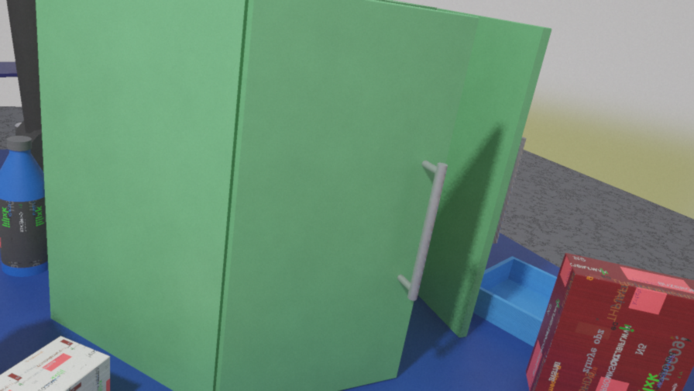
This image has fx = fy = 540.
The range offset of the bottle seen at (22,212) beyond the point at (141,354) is five inches.
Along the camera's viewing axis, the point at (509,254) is forty-five inches out.
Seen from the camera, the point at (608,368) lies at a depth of twenty-seven inches.
